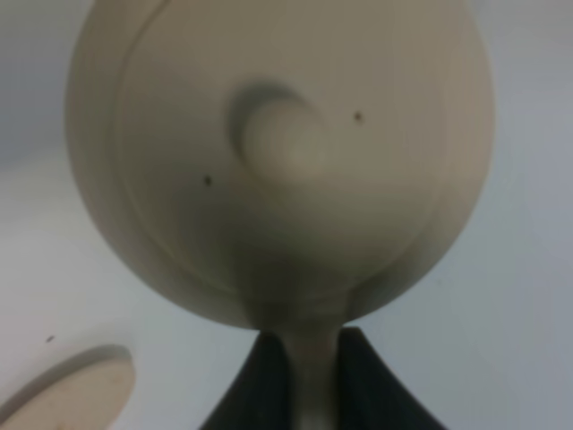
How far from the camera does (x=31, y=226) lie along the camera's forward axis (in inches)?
8.40

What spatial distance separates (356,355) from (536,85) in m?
0.31

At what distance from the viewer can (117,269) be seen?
27.9cm

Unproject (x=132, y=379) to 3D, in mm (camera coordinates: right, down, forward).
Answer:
(-96, 102, 344)

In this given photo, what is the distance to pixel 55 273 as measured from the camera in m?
0.24

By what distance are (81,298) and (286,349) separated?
0.19 meters

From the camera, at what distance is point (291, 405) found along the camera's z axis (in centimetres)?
10.3

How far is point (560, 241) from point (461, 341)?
11.9 cm

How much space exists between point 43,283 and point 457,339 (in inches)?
13.75

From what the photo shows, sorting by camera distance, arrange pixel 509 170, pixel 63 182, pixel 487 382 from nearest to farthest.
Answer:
pixel 63 182 → pixel 509 170 → pixel 487 382

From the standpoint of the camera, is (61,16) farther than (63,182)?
No

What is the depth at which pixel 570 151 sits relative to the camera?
0.38m

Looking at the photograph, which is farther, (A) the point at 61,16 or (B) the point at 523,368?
(B) the point at 523,368

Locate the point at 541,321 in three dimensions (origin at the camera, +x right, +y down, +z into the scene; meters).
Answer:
(0.211, 0.084, 0.448)

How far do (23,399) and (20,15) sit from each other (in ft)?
0.67

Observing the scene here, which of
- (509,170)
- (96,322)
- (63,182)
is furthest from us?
(509,170)

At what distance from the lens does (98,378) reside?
314 mm

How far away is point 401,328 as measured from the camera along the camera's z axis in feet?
1.54

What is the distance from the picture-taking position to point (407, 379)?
1.623 feet

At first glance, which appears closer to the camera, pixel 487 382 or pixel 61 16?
pixel 61 16

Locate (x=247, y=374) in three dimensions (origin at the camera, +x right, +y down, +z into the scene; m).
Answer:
(-0.007, 0.028, 0.096)

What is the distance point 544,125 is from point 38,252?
32.0cm

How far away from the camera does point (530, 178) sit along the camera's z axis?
38.8 centimetres
